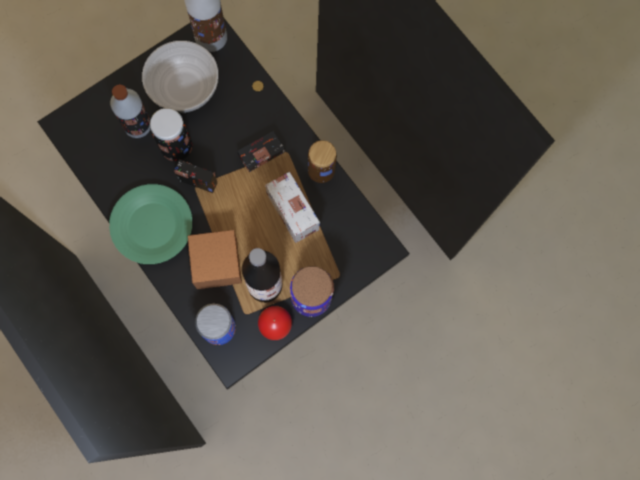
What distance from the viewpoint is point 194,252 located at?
1692mm

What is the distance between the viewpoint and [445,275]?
274.1 centimetres

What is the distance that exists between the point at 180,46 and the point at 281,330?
27.45 inches

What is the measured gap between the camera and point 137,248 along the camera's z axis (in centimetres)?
176.7

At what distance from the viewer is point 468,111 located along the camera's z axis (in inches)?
74.04

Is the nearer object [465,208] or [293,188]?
[293,188]

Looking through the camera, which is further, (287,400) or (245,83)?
(287,400)

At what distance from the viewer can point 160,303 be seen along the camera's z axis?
269.9cm

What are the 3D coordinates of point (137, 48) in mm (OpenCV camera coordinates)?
(-666, -699, 2916)

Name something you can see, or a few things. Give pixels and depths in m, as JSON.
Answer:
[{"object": "box", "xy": [214, 259], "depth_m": 1.689}]

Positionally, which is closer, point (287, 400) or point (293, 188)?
point (293, 188)

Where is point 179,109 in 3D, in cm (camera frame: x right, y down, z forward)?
(-31.4, -29.1, 178.5)

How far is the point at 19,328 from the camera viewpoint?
1300mm

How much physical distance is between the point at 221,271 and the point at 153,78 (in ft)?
1.636

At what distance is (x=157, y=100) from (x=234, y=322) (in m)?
0.539

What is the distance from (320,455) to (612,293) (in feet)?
3.724

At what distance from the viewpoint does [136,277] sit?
271.8cm

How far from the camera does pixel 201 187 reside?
179.1cm
